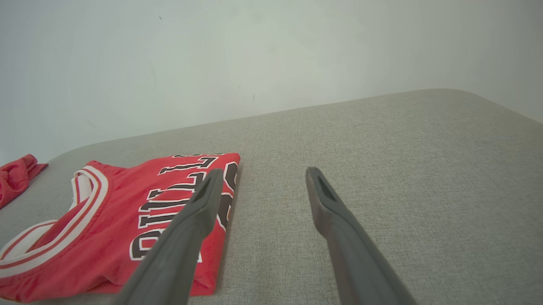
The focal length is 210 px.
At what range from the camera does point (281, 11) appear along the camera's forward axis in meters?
0.501

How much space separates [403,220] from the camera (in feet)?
0.609

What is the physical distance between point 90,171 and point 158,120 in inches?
17.59

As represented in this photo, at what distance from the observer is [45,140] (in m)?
0.738

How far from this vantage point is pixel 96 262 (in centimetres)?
18.0

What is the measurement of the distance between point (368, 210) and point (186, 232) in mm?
176

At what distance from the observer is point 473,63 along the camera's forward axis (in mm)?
519

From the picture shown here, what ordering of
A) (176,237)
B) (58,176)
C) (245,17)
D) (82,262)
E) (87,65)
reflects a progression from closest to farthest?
(176,237)
(82,262)
(58,176)
(245,17)
(87,65)

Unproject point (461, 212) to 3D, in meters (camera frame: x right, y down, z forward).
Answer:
(0.169, 0.041, 0.182)

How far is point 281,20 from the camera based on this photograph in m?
0.511

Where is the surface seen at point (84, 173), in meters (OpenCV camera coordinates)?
(-0.251, 0.008, 0.270)

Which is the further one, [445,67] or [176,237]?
[445,67]

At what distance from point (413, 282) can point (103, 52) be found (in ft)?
2.726

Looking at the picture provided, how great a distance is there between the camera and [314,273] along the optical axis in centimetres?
16.4

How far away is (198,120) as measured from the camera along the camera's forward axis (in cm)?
66.2

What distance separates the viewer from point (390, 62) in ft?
1.771

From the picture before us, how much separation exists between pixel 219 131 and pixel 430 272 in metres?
0.382

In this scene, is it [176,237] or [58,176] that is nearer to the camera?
[176,237]

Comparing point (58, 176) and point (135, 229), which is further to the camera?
point (58, 176)

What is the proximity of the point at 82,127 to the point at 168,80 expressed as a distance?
1.259 ft

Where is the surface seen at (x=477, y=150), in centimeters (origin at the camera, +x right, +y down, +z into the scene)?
(24.2, -2.0, 23.9)

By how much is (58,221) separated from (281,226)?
9.15 inches

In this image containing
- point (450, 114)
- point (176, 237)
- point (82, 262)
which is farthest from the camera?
point (450, 114)
